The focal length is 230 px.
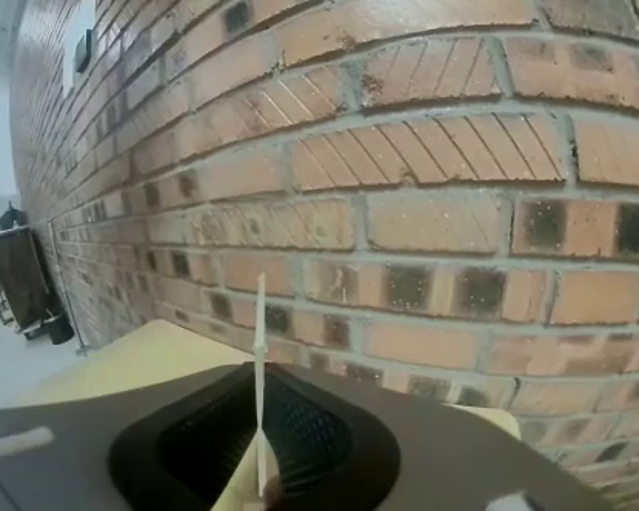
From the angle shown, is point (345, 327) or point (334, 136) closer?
point (334, 136)

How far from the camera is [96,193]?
39.5 centimetres

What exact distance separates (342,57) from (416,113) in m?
0.079

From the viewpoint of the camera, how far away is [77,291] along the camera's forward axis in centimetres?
78.1

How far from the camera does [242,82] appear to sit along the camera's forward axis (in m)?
0.202

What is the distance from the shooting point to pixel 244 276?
0.285 meters

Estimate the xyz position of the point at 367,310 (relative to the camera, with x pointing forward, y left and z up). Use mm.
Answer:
(237, -49, -55)

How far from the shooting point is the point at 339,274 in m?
0.237

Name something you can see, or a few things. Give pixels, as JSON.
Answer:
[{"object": "card", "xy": [259, 328]}]

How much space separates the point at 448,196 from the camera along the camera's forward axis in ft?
0.592

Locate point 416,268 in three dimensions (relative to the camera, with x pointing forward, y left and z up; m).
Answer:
(0.208, -0.086, -0.012)

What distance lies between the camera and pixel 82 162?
39.3 centimetres

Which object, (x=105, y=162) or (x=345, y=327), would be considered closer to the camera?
(x=345, y=327)

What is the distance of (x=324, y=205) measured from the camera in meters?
0.220

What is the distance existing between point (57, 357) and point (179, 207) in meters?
2.320

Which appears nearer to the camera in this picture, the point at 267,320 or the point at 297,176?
the point at 297,176

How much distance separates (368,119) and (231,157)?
15.1 centimetres

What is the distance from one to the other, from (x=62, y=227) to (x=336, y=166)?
1214 mm
